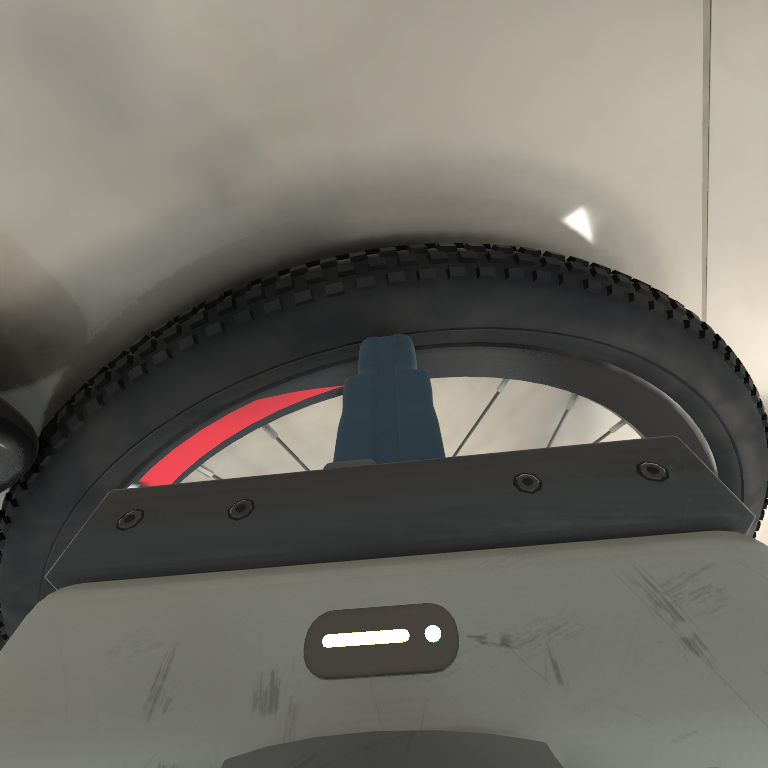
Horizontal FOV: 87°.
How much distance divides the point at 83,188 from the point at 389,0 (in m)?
0.128

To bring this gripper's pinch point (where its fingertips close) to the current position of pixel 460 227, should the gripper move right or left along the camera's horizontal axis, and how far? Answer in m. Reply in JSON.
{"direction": "right", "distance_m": 0.036}

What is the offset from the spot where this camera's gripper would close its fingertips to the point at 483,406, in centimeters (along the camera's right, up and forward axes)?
(7.3, -2.8, 14.4)

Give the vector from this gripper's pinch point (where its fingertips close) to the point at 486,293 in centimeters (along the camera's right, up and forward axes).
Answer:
(4.1, 2.7, 0.7)

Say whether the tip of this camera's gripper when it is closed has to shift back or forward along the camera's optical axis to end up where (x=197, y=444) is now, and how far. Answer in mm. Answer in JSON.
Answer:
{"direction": "forward", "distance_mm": 38}

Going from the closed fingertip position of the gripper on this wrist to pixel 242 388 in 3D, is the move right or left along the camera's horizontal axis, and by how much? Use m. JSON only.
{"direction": "left", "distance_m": 0.064}

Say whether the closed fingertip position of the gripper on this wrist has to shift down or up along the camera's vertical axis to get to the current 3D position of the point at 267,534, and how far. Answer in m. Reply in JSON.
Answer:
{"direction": "down", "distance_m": 0.035}

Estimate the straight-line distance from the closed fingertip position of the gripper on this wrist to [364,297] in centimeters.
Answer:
2.7

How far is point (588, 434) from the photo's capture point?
37.7 cm

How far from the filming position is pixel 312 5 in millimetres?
133

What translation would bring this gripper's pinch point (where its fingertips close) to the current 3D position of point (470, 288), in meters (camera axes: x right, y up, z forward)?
(0.034, 0.029, 0.006)

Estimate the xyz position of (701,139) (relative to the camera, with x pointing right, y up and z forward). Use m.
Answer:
(0.157, 0.121, 0.201)

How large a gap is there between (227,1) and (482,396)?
0.246 m

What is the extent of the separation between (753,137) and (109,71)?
11.38 inches

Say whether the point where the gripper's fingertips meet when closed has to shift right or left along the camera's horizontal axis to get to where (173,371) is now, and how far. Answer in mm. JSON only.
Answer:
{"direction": "left", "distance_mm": 89}

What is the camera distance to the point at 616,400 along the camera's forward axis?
9.11 inches

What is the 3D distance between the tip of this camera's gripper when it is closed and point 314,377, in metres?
0.043

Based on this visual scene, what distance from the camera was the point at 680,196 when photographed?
22.1cm

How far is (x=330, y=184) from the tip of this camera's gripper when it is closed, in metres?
0.079

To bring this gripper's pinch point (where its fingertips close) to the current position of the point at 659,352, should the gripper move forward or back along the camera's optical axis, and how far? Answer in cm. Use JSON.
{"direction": "forward", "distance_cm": 3.5}
